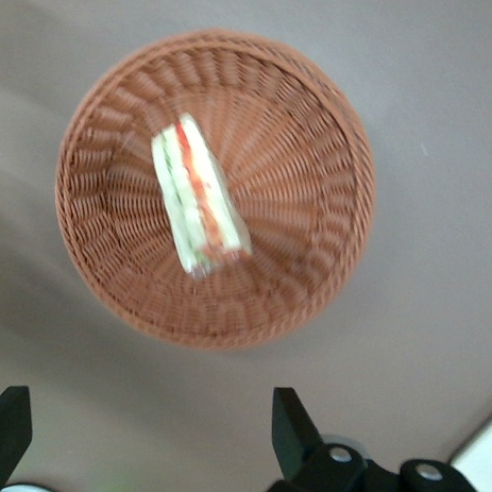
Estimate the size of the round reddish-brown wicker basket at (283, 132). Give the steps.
Actual size: about 29.0 cm
Edge pixels: (215, 30), (215, 348)
Apparent size = 348 - 30 = 318 px
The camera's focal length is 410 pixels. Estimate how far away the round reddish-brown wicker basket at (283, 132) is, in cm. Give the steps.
Depth = focal length * actual size / apparent size = 410 * 29.0 / 318 = 37.4 cm
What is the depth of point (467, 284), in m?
0.425
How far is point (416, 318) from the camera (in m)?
0.443
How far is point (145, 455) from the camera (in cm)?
54.6
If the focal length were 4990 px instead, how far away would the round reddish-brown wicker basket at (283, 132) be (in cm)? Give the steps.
Depth = focal length * actual size / apparent size = 4990 * 29.0 / 318 = 455.1 cm
